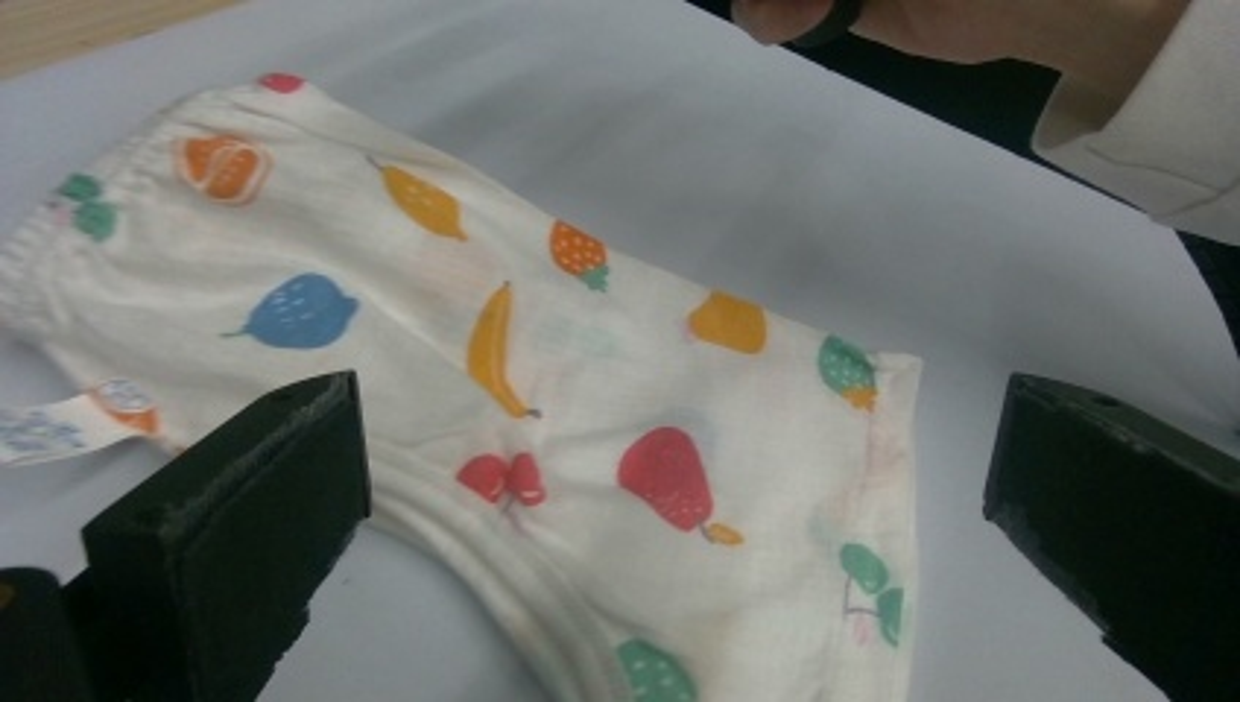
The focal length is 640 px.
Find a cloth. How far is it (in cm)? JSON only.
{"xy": [586, 381], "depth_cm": 21.6}
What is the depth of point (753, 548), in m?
0.19
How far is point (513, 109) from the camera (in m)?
0.30
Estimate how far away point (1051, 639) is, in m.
0.20
